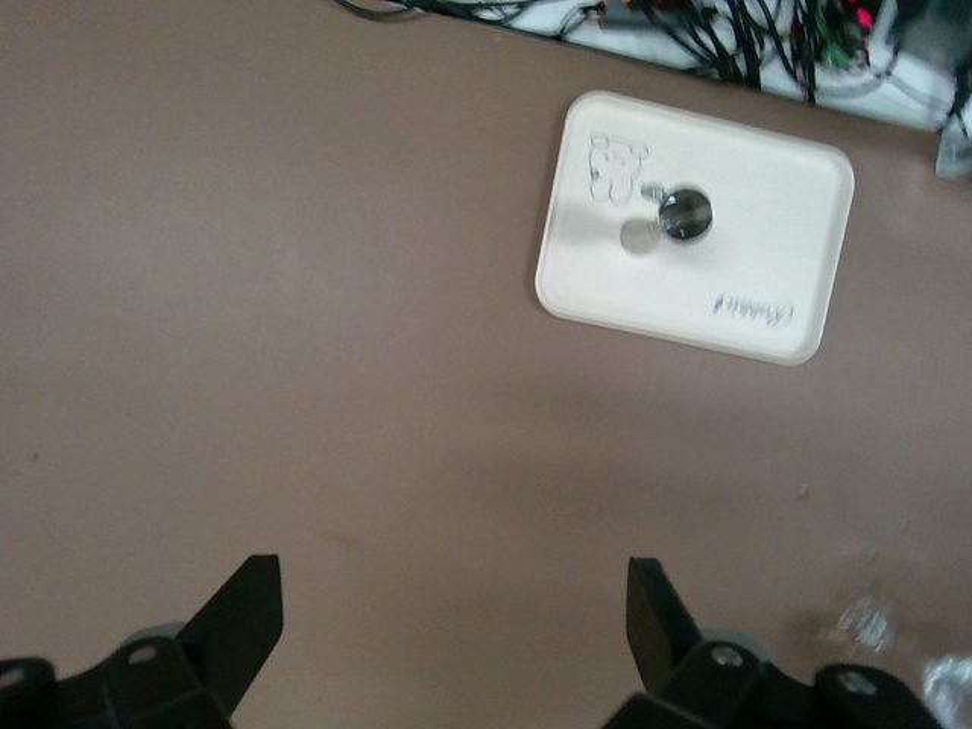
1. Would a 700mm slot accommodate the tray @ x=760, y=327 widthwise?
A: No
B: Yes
B
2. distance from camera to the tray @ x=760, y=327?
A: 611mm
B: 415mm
A
